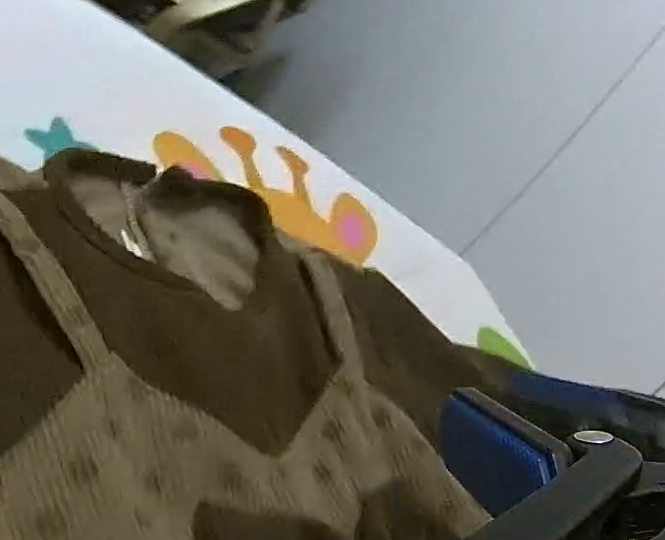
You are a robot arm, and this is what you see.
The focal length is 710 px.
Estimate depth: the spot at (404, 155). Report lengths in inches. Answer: 47.0 in
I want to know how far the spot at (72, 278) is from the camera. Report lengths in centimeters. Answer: 24.5 cm
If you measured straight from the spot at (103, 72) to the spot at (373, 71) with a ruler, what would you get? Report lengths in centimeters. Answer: 96.4 cm
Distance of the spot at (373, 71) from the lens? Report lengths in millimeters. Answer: 1297 mm
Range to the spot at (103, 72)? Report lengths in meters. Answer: 0.391 m
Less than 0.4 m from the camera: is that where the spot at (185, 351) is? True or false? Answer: True
